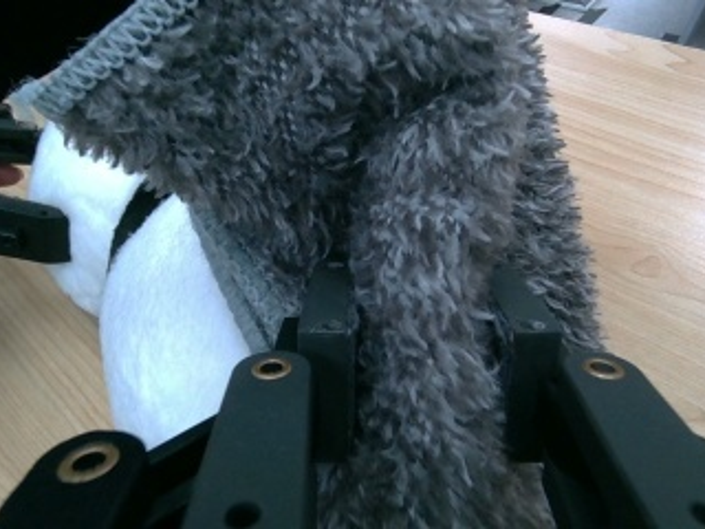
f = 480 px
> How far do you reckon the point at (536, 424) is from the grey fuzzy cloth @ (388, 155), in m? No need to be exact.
roughly 0.05 m
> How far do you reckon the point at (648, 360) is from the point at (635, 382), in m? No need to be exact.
roughly 0.16 m
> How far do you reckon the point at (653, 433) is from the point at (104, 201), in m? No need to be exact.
roughly 0.19 m
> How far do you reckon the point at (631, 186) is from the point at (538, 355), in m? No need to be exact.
roughly 0.23 m
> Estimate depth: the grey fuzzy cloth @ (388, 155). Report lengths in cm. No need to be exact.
It's 9 cm away.
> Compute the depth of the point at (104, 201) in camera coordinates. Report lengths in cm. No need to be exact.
Around 19 cm.
